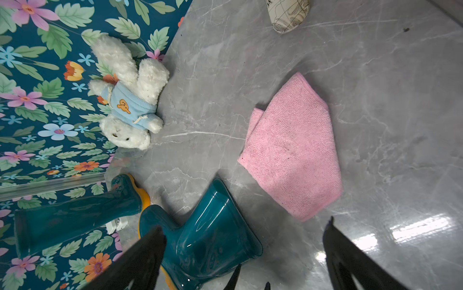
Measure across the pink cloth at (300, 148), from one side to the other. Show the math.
Real size ≈ 14.4 cm
Opposite edges: (259, 184), (331, 123)
Size in pixels = √((331 − 259)² + (184 − 123)²) = 94 px
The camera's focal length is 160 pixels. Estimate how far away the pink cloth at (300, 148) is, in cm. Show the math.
Distance from the camera = focal length × real size / size in pixels = 160 × 14.4 / 94 = 24.5 cm
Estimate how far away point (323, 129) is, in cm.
22.6
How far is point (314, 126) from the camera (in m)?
0.23
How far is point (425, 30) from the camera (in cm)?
18.3
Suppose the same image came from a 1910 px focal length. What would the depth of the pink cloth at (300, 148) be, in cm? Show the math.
Distance from the camera = focal length × real size / size in pixels = 1910 × 14.4 / 94 = 292.6 cm
